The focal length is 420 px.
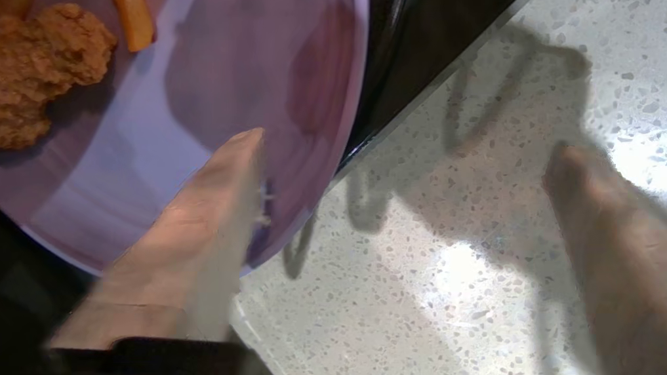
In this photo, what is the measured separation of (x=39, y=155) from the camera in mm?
193

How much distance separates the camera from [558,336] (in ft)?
0.588

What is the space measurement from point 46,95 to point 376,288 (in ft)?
0.533

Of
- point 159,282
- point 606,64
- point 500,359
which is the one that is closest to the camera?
point 159,282

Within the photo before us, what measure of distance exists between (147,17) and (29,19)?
0.045 metres

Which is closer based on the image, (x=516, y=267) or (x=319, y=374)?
(x=516, y=267)

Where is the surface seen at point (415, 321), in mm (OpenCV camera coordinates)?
(40, 66, 209)

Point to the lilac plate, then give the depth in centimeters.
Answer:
(235, 48), 15.2 centimeters

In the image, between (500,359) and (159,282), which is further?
(500,359)

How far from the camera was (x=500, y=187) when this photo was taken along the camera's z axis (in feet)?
0.556

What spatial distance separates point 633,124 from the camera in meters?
0.144

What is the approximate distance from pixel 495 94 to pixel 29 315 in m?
0.253

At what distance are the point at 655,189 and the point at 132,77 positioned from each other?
204 millimetres

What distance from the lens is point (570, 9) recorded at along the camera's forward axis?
13.9 cm

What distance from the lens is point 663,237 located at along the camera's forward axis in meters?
0.083

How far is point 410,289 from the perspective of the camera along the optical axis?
204 mm

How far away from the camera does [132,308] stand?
0.074 m

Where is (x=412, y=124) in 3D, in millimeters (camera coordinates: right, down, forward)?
(33, -26, 176)
